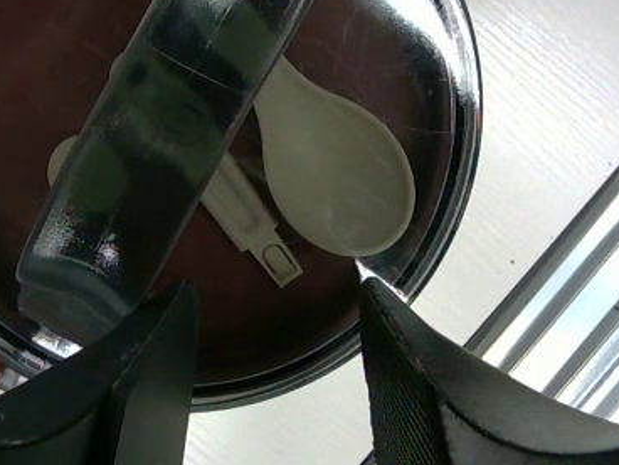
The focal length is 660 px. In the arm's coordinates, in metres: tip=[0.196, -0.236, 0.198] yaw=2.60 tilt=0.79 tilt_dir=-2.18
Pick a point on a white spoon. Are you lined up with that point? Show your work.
White spoon: pixel (337, 167)
Spot straight below the gripper: (269, 281)
Error right in the picture ~ 0.017 m
Error up in the picture ~ 0.029 m
Picture right, in the arm's axes = (cos(yaw), sin(yaw)) = (cos(2.60), sin(2.60)) = (-0.857, 0.516)
Picture up, in the arm's axes = (-sin(yaw), cos(yaw)) = (-0.516, -0.857)
Move = error right * picture right + error up * picture up = 0.017 * (-0.857, 0.516) + 0.029 * (-0.516, -0.857) = (-0.030, -0.016) m
Target = tip + move = (0.196, -0.236) + (-0.030, -0.016) = (0.166, -0.252) m
Distance to move = sqrt((-0.030)**2 + (-0.016)**2) = 0.034 m
Lined up (within 0.02 m)? 0.034 >= 0.02, so no
